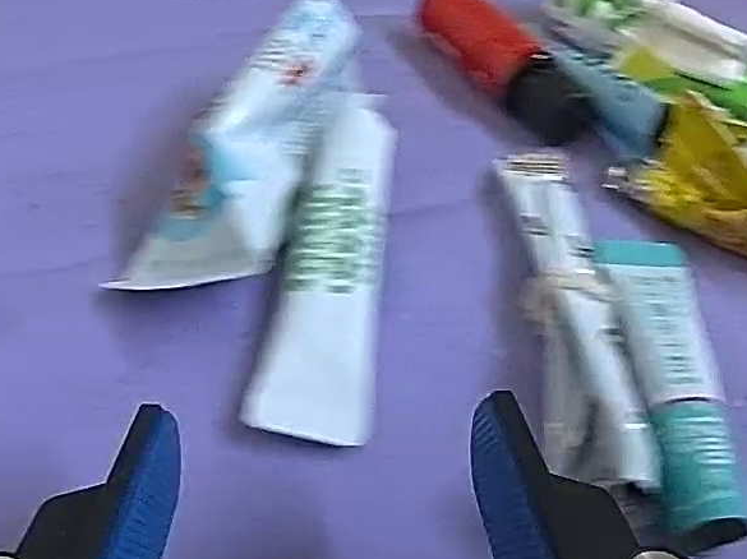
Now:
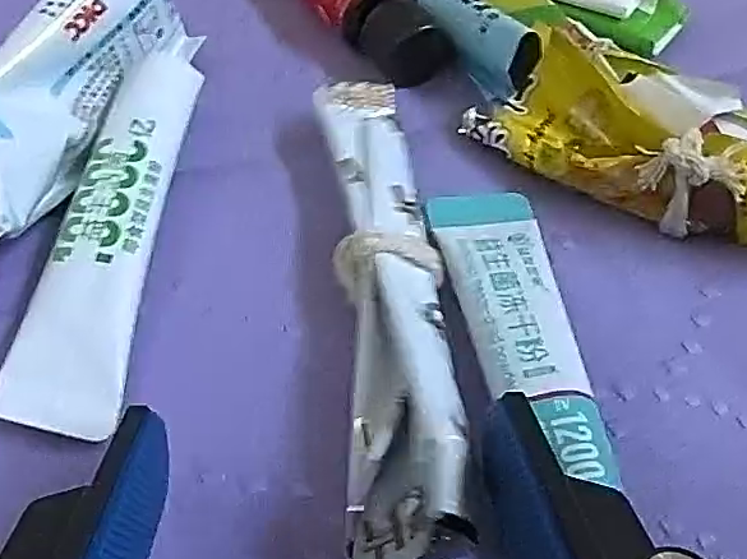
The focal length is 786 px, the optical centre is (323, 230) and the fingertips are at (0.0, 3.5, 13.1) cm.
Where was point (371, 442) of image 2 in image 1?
[562, 440]
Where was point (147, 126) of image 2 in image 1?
[360, 175]
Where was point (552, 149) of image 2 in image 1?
[688, 204]
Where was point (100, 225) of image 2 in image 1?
[330, 260]
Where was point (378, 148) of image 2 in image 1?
[556, 206]
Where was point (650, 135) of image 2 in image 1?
out of view
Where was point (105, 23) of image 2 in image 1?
[313, 80]
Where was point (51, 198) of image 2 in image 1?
[279, 235]
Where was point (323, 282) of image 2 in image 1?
[515, 313]
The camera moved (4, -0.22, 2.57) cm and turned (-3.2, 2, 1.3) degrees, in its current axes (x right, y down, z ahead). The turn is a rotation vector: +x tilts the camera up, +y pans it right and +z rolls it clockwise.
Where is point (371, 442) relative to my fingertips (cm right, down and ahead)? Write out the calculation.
Match in image 1: (562, 440)
Lens distortion: too large to triangulate
Depth: about 12.4 cm
Right of the camera = (x - centre x) * depth / focal length = (371 - 323) * 12.4 / 786 = 0.8 cm
Down from the camera = (y - centre y) * depth / focal length = (442 - 230) * 12.4 / 786 = 3.3 cm
From the fingertips = (right, down, depth) - fingertips = (0.8, 3.3, 12.4) - (0.0, 3.5, 13.1) = (0.8, -0.2, -0.7) cm
Would closing now pinch that exact spot? yes
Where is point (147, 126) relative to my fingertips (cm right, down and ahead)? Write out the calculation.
Match in image 1: (360, 175)
Lens distortion: small
With the camera's turn undone = (360, 175) rotated by (3.2, -2, -1.3) degrees = (331, 130)
Disparity in x = 331 - 147 = 184 px
Pixels from centre = 331 - 323 = 8 px
Depth = (focal length * move right - pixels from centre * move ahead) / disparity = (786 * 4 - 8 * 2.57) / 184 = (3144 - 20.56) / 184 = 3123.44 / 184 = 17.0 cm
Right of the camera = (x - centre x) * depth / focal length = (147 - 323) * 17.0 / 786 = -3.8 cm
Down from the camera = (y - centre y) * depth / focal length = (126 - 230) * 17.0 / 786 = -2.2 cm
From the fingertips = (right, down, depth) - fingertips = (-3.8, -2.2, 17.0) - (0.0, 3.5, 13.1) = (-3.8, -5.7, 3.9) cm
Would closing now pinch that exact spot? no
